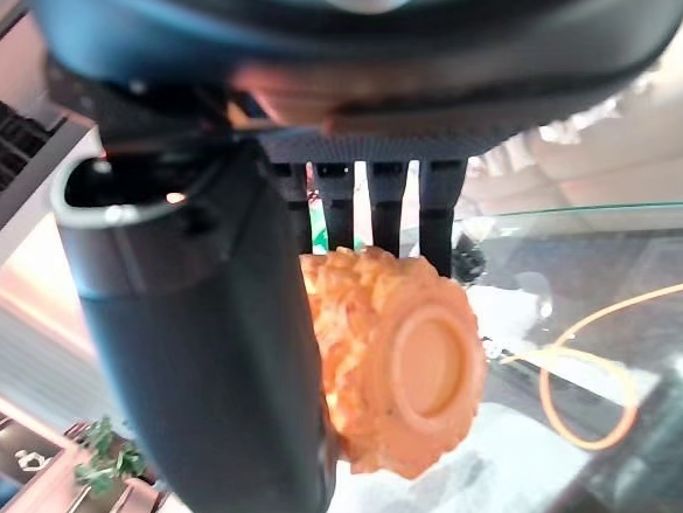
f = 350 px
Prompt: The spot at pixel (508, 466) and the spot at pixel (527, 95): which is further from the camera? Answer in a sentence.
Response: The spot at pixel (508, 466) is the more distant one.

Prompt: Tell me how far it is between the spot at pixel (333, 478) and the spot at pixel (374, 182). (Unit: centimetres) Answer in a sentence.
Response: That's roughly 9.7 cm.

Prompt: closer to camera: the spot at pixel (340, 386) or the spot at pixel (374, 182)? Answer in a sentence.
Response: The spot at pixel (340, 386) sits closer.

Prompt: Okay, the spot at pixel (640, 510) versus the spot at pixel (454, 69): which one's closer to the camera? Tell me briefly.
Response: The spot at pixel (454, 69), it seems.

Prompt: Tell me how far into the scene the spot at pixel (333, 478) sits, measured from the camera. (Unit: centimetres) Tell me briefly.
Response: Approximately 8.7 cm.

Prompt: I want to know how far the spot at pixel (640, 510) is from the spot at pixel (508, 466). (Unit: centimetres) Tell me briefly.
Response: Just about 8.3 cm.

